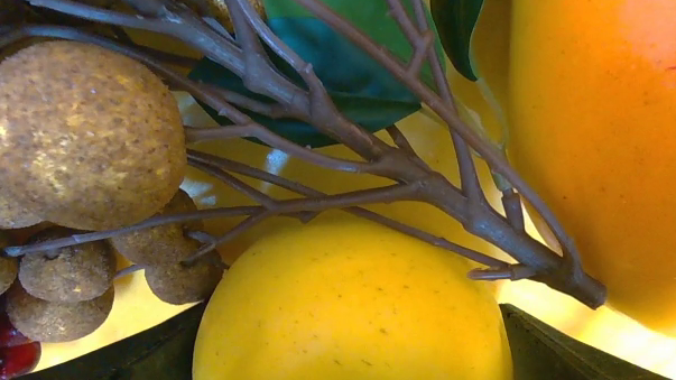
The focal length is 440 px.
range to the glossy orange persimmon near (613, 74) from gripper tips:
0.10 metres
fingertip-to-yellow fruit near (342, 323) distance:
0.06 metres
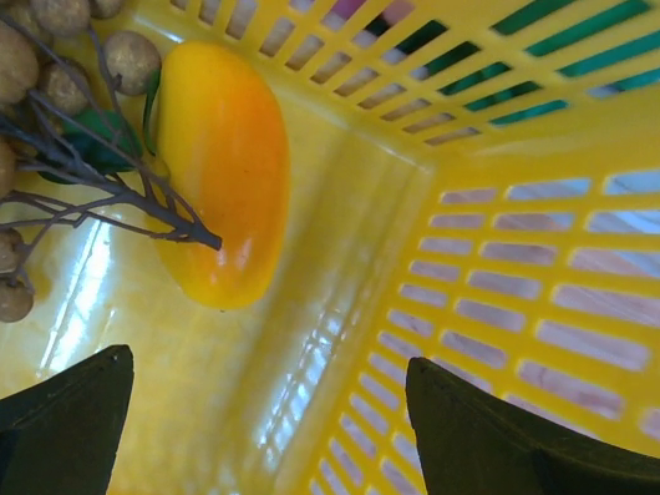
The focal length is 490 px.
range to the basket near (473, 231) from gripper tips:
0.15 metres
fingertip-to-glossy yellow-orange mango distance:
0.10 metres
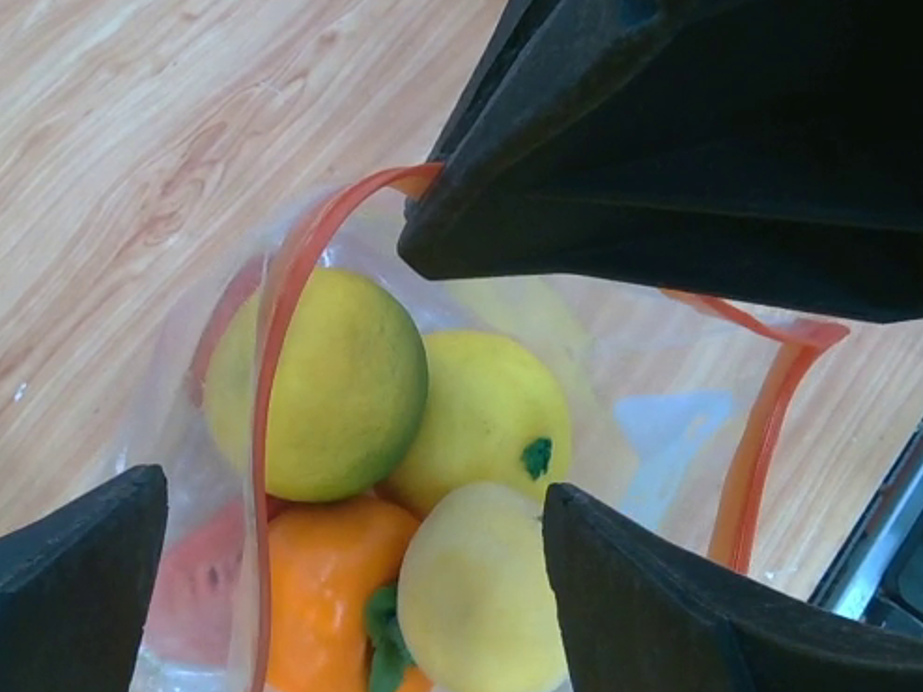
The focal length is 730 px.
range to the orange persimmon-like fruit near (337, 554) from gripper tips:
0.08 metres
fingertip-to-pale yellow round fruit near (479, 623) distance:
0.07 metres
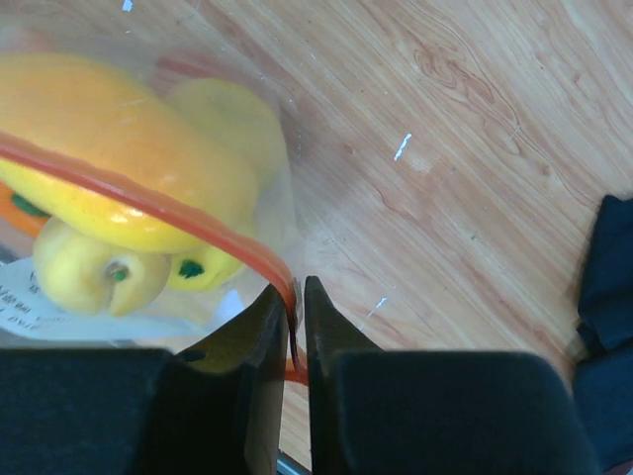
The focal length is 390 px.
range to the food near (89, 276) from gripper tips:
0.10 metres
